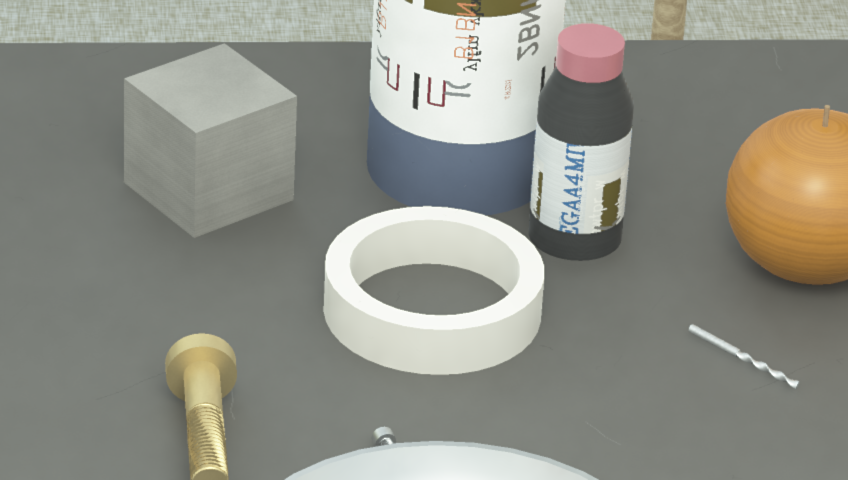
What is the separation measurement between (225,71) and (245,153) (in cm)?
4.4

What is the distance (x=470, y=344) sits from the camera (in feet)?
5.408

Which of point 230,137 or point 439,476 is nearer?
point 439,476

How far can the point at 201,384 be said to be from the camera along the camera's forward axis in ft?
5.251

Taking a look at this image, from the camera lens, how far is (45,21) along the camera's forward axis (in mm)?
3278

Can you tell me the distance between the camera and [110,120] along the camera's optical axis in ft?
5.956

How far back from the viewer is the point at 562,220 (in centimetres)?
172.3

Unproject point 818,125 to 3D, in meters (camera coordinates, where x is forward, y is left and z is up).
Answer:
(1.698, -0.177, 0.051)

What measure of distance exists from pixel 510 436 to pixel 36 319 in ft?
0.725

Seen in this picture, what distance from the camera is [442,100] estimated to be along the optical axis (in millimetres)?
1727

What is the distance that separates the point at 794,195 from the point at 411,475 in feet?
0.812

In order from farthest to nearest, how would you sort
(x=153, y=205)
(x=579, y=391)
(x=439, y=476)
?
1. (x=153, y=205)
2. (x=579, y=391)
3. (x=439, y=476)

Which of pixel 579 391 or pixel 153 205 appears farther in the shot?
pixel 153 205

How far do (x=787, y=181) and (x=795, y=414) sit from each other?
0.359 ft

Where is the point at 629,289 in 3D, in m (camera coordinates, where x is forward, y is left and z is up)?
(1.716, -0.093, -0.022)

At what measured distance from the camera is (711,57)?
74.47 inches

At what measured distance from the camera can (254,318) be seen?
1.683 metres
